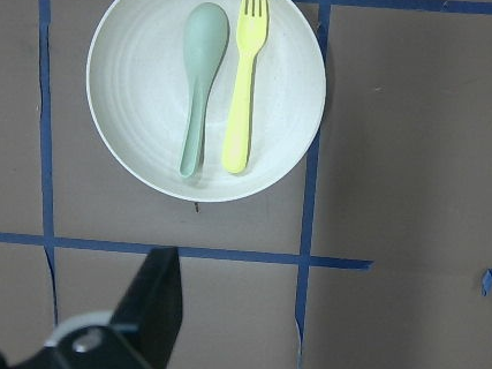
- Determine the vertical component, in the gripper camera image, of the spoon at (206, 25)'s offset from the gripper's pointing line. Round it.
- 6 cm up
- Work out how the tool tip must move in its own frame to touch the plate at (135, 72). Round it.
- 16 cm left / 2 cm up / 31 cm forward
- Camera distance of the spoon? Round it.
- 44 cm
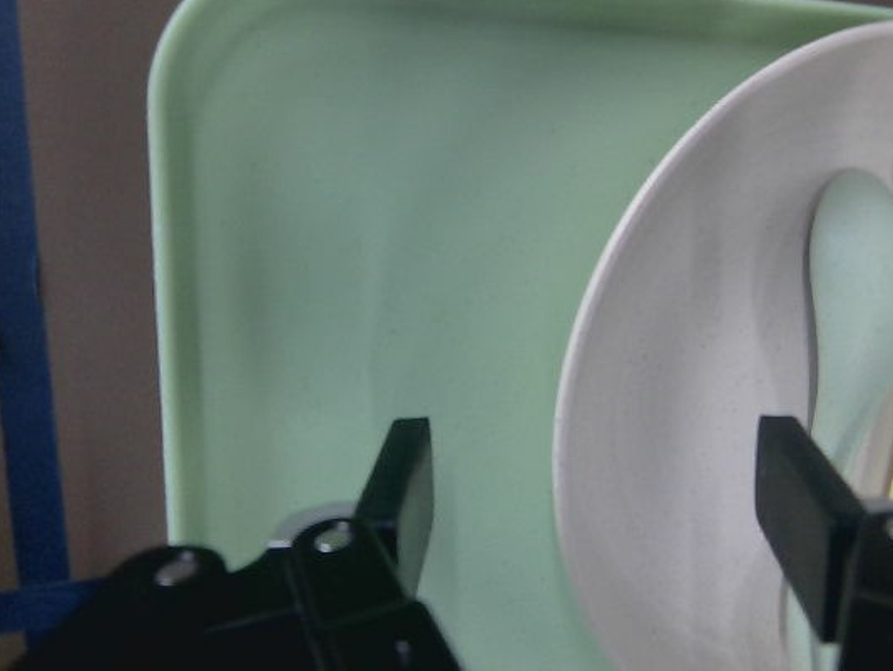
- Determine the vertical component, in the gripper camera image, of the spoon's offset from the gripper's pointing line. Round it.
- 3 cm up
- Work out how the tool tip must move in its own frame to touch the plate at (689, 340). Round it.
- 3 cm right / 1 cm up / 6 cm forward
- Camera distance of the spoon? Round it.
- 22 cm
